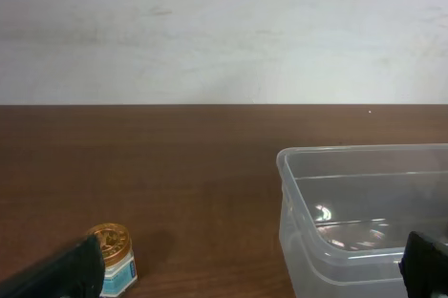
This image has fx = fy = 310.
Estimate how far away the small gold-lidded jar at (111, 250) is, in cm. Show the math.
Physical size ≈ 5.9 cm
Edge pixels: (106, 224), (121, 293)
Apparent size = √((121 − 106)² + (293 − 224)²) = 71 px
Distance = focal length × physical size ÷ apparent size = 310 × 5.9 ÷ 71 = 25.8 cm
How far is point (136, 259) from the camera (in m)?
0.29
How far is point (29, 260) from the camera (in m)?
0.28
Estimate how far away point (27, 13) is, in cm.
49.4
